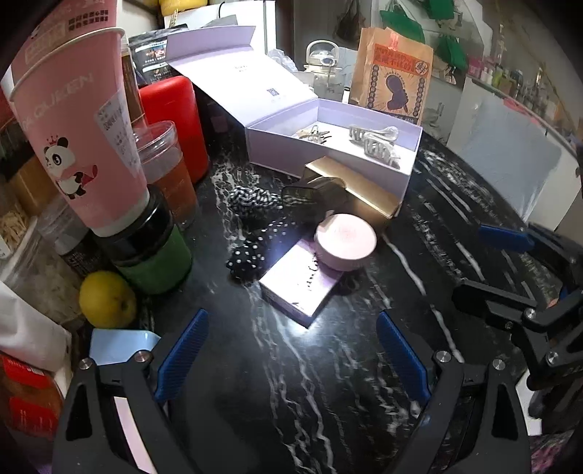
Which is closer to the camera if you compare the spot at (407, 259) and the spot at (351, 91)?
the spot at (407, 259)
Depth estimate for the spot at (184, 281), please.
about 19.4cm
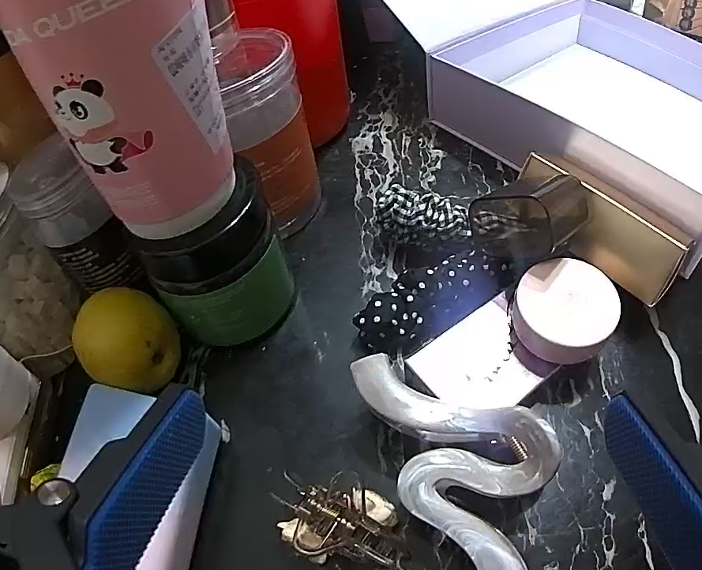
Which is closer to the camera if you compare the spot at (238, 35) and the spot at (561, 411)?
the spot at (561, 411)
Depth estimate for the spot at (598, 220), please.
about 22.3cm
